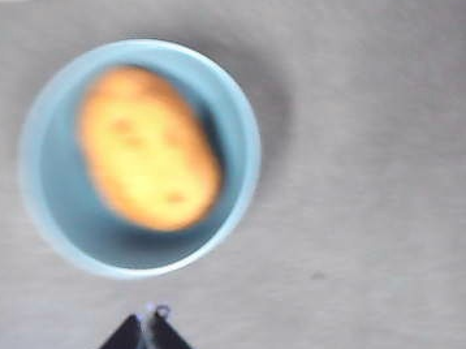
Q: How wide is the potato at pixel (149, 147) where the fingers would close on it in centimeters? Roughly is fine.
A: 6 centimeters
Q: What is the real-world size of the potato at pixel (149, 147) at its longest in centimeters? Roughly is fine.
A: I'd guess 9 centimeters.
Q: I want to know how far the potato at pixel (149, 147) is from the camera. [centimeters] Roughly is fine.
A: About 30 centimeters from the camera.
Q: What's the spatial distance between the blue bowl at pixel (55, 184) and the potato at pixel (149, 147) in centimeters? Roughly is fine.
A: The distance is about 6 centimeters.
